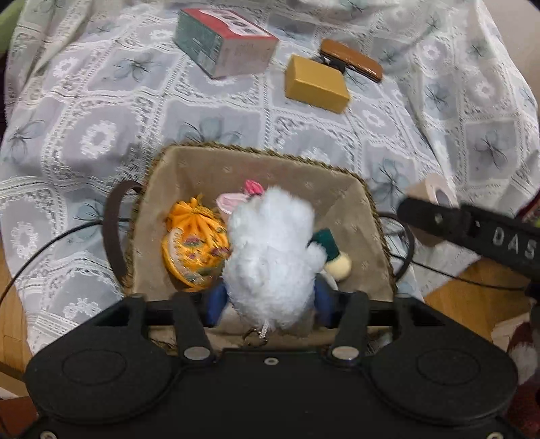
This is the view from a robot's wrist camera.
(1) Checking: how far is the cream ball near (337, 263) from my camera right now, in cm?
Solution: 25.2 centimetres.
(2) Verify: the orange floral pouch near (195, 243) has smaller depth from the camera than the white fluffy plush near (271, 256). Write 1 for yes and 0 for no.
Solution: 0
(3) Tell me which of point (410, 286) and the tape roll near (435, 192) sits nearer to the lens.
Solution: The tape roll near (435, 192).
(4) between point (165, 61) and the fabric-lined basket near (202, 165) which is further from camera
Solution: Point (165, 61).
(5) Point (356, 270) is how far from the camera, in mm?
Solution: 255 millimetres.
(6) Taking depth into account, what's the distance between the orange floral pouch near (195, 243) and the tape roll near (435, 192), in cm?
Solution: 19.0 centimetres.
